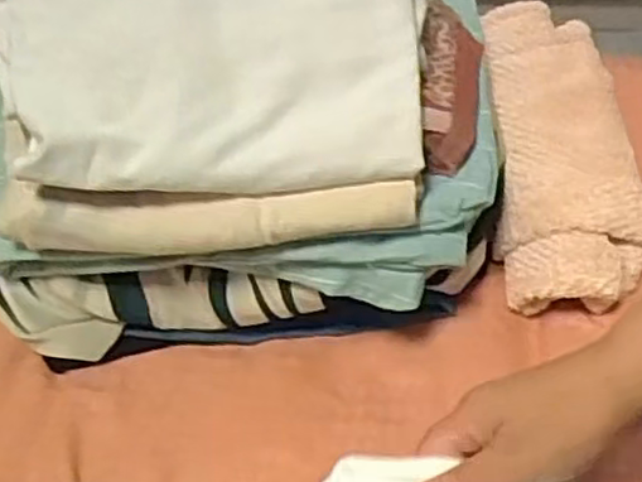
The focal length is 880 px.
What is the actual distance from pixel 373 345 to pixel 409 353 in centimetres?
2.5

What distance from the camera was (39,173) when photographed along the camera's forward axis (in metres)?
0.475

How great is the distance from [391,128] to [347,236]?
0.223 feet

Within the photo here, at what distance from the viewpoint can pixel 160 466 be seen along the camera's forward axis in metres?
0.547

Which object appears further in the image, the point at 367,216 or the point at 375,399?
the point at 375,399

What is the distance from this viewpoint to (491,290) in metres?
0.599

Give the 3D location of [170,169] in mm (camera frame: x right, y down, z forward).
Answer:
(-79, -38, 476)

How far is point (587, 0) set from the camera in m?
1.525

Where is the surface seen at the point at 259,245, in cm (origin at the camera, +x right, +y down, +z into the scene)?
(-3.5, 0.3, 50.2)

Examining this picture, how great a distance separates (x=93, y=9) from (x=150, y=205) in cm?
11.2

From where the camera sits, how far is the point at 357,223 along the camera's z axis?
0.498 metres

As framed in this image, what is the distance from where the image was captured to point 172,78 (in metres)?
0.484

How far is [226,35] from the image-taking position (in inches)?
19.47

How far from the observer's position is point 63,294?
0.568m

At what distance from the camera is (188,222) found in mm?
498

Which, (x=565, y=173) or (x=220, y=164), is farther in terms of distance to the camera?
(x=565, y=173)

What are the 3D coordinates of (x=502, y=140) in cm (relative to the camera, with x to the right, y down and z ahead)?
(12.6, -7.0, 60.6)

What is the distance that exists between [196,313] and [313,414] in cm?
10.0

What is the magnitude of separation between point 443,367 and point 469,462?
0.539 ft

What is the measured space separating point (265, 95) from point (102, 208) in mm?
109
